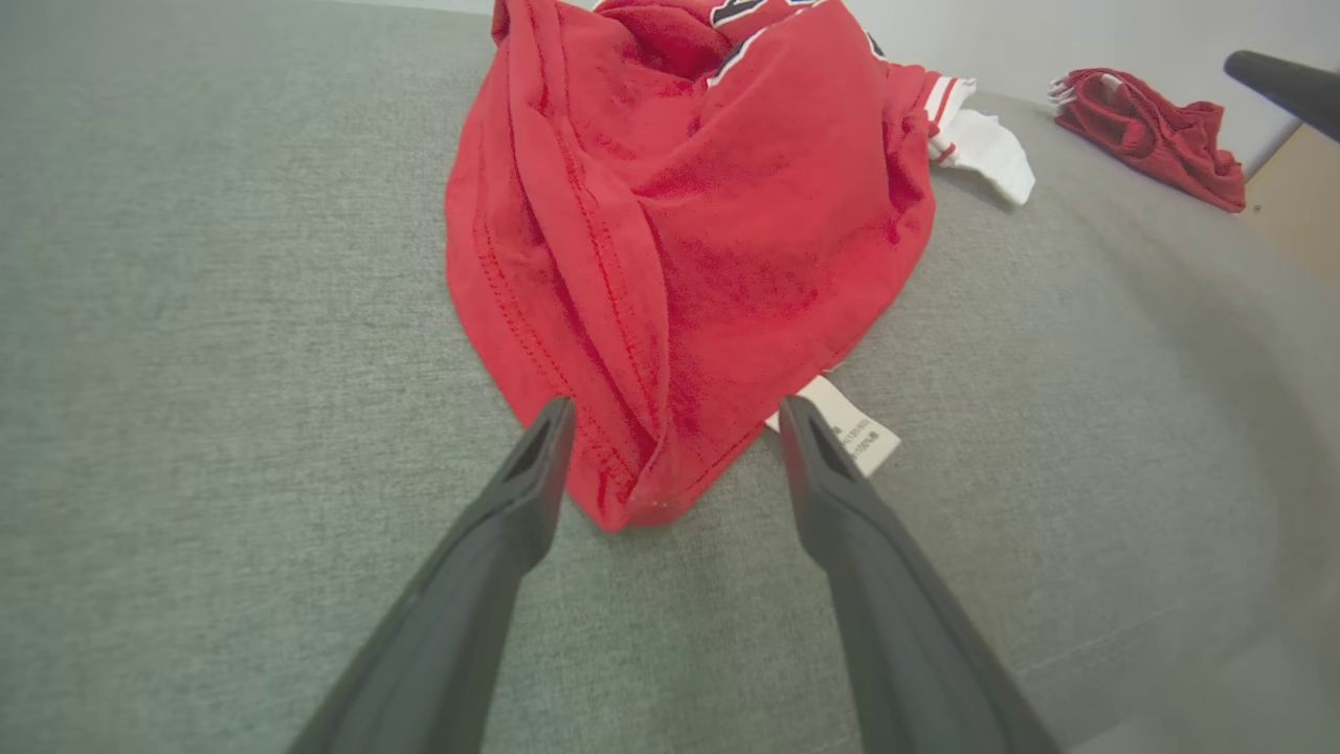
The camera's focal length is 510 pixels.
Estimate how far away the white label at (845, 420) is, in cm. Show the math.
Actual span ≈ 3.0 cm
Edge pixels: (808, 383), (885, 460)
Apparent span = √((885 - 808)² + (460 - 383)²) = 109 px
Distance from the camera = focal length · actual span / apparent span = 510 · 3.0 / 109 = 14.0 cm
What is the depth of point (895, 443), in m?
0.14
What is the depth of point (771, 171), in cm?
18.3
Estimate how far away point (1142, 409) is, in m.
0.19
